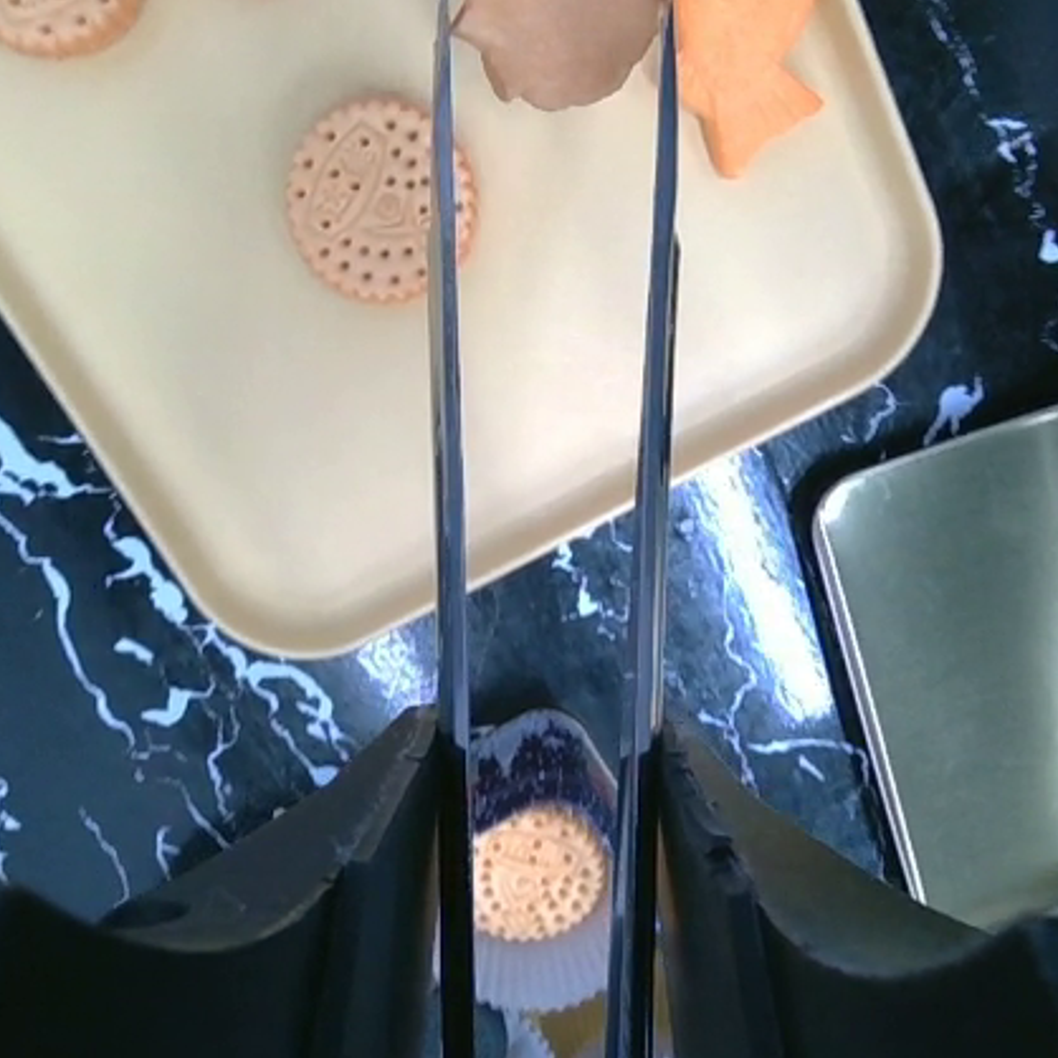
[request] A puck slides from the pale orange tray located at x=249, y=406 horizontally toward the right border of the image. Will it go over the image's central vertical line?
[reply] yes
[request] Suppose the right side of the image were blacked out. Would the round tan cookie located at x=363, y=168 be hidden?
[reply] no
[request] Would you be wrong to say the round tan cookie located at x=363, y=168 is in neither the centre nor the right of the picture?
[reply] no
